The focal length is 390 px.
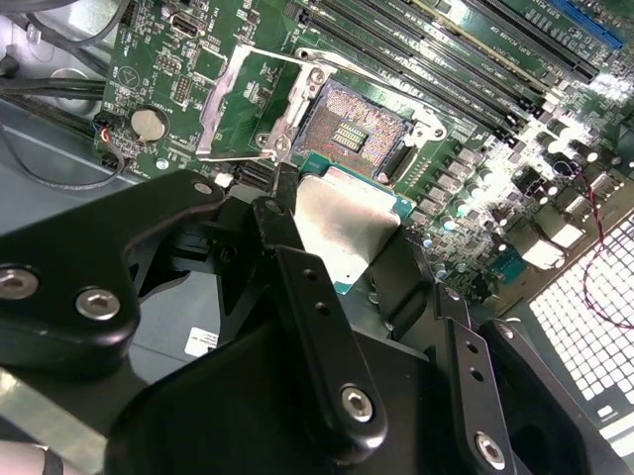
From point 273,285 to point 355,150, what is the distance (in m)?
0.178

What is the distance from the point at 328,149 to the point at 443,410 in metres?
0.193

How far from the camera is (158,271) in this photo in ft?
0.328

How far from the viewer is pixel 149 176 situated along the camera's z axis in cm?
26.6

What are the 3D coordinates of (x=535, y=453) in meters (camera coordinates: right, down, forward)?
(0.051, 0.051, 0.090)

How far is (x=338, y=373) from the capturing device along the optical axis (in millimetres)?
66

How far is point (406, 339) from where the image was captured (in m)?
0.118

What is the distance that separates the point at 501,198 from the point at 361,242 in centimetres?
16.3

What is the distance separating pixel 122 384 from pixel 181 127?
0.213 m

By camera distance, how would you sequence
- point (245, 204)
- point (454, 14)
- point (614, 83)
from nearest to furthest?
point (245, 204) → point (454, 14) → point (614, 83)

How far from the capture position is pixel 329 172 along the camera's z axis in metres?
0.138

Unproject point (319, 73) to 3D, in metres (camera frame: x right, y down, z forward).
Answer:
(0.002, -0.092, 0.221)

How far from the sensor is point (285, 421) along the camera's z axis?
2.49 inches

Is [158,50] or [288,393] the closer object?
[288,393]

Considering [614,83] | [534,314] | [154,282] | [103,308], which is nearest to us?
[103,308]

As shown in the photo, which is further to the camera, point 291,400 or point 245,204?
point 245,204

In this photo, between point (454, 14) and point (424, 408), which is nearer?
point (424, 408)

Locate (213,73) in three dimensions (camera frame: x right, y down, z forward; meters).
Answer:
(-0.060, -0.095, 0.228)

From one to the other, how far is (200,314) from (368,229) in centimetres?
10.9

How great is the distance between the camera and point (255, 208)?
0.110 metres

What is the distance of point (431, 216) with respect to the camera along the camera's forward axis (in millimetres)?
279

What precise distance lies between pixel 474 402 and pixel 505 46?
0.206m

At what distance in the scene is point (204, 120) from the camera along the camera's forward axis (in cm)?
18.4
